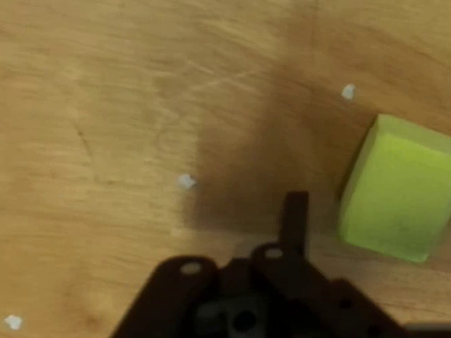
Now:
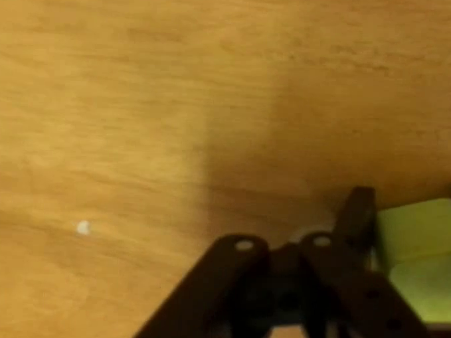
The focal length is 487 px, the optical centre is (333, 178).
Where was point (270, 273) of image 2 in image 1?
on the gripper
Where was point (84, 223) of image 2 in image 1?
[354, 88]
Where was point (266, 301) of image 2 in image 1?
on the gripper
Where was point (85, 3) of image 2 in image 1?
out of view
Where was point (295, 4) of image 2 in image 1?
out of view
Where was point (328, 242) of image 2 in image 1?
on the gripper
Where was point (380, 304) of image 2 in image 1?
on the gripper
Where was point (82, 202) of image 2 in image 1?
[360, 64]
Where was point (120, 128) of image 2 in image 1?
out of view
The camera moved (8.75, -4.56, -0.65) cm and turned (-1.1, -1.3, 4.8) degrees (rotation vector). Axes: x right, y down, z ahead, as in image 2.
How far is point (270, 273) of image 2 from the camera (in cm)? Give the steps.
In image 1: it moves with the camera, so can't triangulate
Depth by eye ≈ 11.4 cm
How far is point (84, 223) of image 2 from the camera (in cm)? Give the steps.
In image 1: (354, 88)
Lens distortion: small
With the camera's turn undone = (354, 88) rotated by (1.1, 1.3, -4.8) degrees = (357, 76)
Disparity in x = 357 − 84 = 273 px
Pixels from centre = 357 − 333 = 24 px
Depth = (focal length × move right − pixels from centre × move ahead) / disparity = (487 × 8.75 − 24 × (-0.65)) / 273 = (4261.25 − (-15.6)) / 273 = 4276.85 / 273 = 15.7 cm
